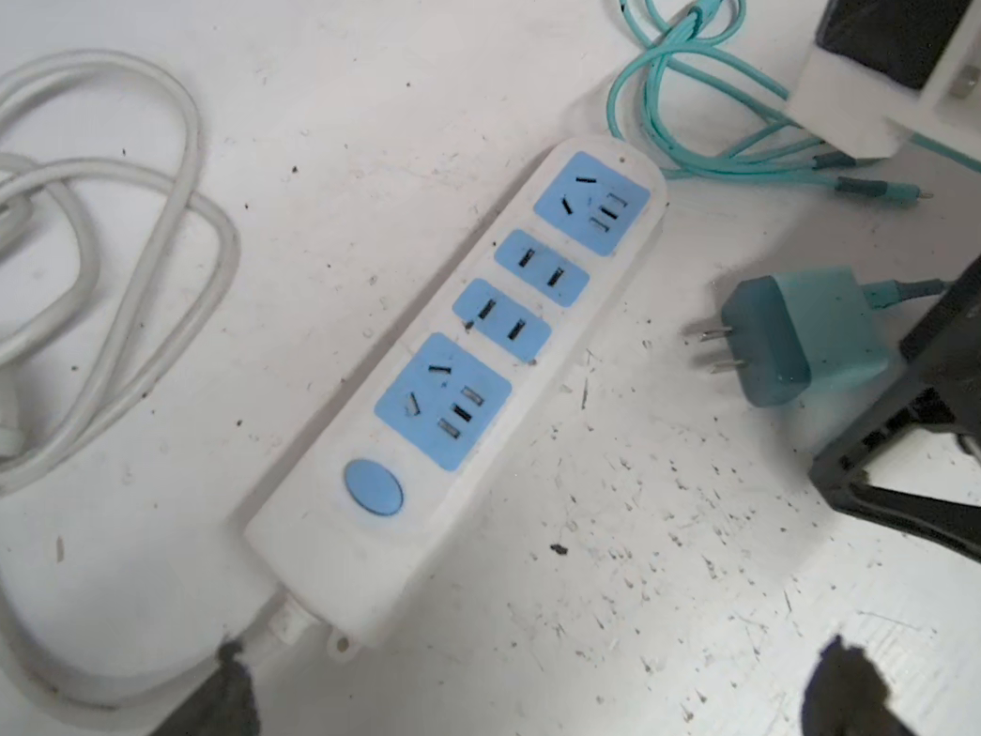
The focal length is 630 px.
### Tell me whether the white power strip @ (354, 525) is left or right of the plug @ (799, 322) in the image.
Left

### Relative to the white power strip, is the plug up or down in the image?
Up

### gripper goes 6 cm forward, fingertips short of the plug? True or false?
True

